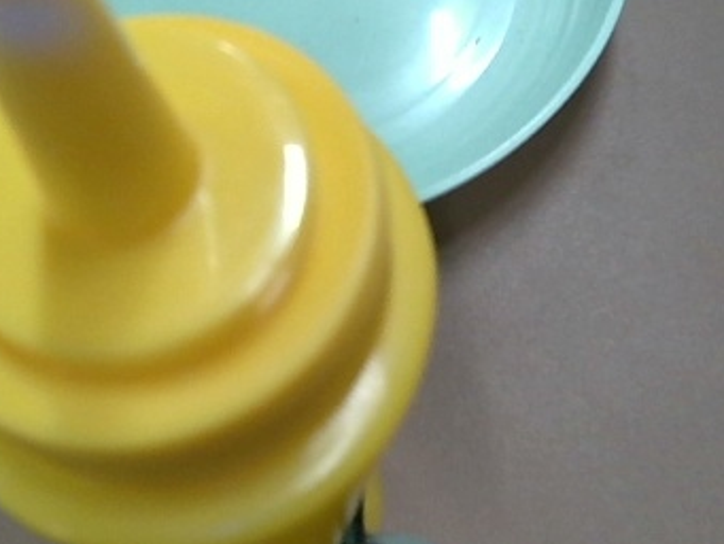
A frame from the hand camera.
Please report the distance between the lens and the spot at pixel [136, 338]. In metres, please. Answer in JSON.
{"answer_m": 0.059}
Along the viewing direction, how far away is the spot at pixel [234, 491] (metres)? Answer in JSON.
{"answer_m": 0.069}
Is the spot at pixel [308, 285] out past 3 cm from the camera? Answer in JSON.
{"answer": true}
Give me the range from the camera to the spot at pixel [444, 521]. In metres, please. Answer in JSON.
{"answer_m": 0.208}
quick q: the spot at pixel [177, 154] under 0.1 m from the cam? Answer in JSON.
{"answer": true}
